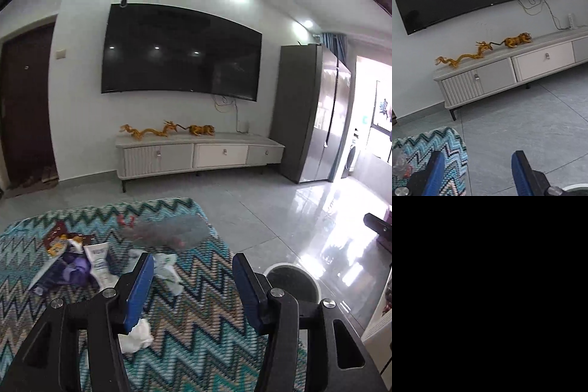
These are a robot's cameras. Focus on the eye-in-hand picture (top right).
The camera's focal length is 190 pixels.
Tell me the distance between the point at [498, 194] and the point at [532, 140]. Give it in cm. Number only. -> 40.7
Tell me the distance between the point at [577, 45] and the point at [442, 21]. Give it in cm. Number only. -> 123.3
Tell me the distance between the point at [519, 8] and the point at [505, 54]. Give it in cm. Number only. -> 55.5
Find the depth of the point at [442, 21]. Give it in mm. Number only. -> 1533
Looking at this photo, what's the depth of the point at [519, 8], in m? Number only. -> 1.662
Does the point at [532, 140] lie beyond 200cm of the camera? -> no
